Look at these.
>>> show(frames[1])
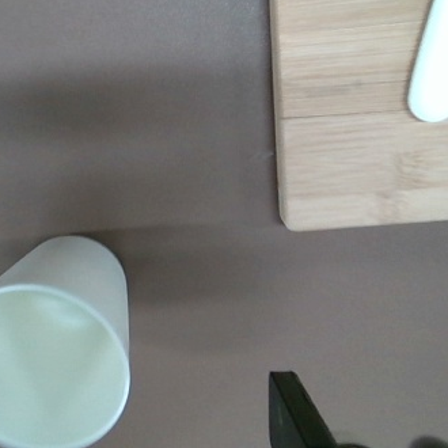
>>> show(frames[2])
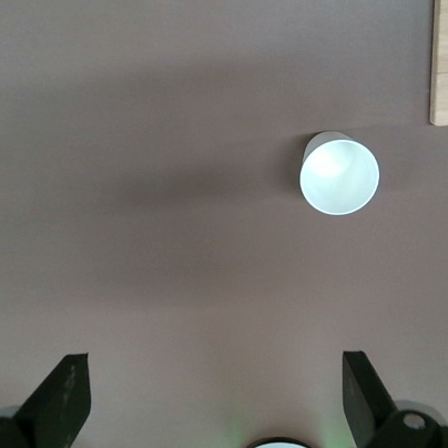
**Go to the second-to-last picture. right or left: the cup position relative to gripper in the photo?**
Left

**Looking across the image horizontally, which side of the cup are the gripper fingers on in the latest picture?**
Left

